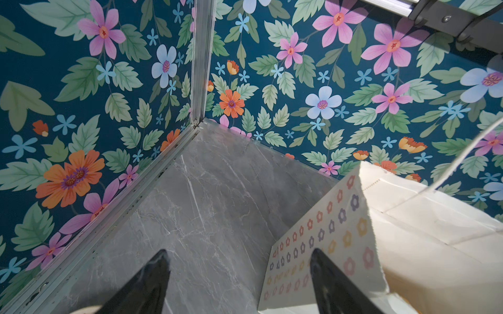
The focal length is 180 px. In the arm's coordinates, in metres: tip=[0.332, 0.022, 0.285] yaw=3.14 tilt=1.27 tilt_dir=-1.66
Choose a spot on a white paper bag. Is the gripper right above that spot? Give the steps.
White paper bag: at (418, 242)
Spot straight below the gripper: below the picture
Error right in the picture ≈ 0.252 m
Error up in the picture ≈ 0.055 m
Picture right, in the arm's axes = (cos(yaw), sin(yaw)) = (cos(3.14), sin(3.14)) = (-1.000, 0.002)
Picture up, in the arm's axes = (-sin(yaw), cos(yaw)) = (-0.002, -1.000)
Move = error right * picture right + error up * picture up = 0.252 * (-1.000, 0.002) + 0.055 * (-0.002, -1.000) = (-0.252, -0.054) m
Target = tip + move = (0.332, 0.022) + (-0.252, -0.054) = (0.080, -0.032) m
Distance to move = sqrt((-0.252)^2 + (-0.054)^2) = 0.258 m
Lined up (within 0.02 m)? 0.258 >= 0.02, so no
